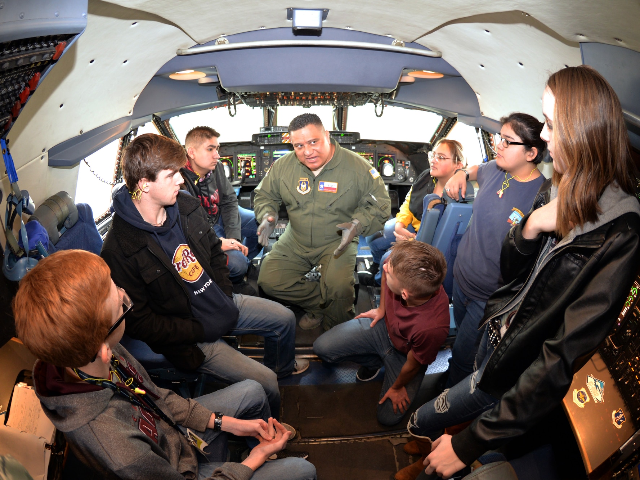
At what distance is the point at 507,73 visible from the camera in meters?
2.83

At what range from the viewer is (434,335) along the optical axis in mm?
2215

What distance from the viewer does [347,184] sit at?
330 centimetres

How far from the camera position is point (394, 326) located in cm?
239

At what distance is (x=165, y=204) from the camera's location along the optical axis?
82.0 inches

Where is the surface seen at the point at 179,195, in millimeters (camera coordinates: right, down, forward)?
(-762, -240, 2338)

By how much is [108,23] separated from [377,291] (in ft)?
9.37

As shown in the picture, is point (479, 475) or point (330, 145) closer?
point (479, 475)

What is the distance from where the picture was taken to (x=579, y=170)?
51.2 inches

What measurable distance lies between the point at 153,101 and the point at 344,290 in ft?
7.69

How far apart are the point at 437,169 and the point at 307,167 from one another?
98cm

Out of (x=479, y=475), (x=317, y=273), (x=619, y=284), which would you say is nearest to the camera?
(x=619, y=284)

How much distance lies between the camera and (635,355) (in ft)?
5.53

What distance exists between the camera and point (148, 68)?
3066 mm

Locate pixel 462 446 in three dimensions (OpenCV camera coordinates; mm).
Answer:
(492, 712, 1500)

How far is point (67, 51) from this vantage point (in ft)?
6.96

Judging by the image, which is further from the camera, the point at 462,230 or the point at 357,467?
the point at 462,230

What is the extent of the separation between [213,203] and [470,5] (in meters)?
2.36

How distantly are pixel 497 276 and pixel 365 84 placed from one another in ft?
6.46

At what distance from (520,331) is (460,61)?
2312 mm

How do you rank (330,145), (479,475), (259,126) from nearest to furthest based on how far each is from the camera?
(479,475), (330,145), (259,126)

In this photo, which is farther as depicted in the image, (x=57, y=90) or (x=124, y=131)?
(x=124, y=131)

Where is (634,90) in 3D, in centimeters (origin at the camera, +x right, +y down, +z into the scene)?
(124, -59, 172)
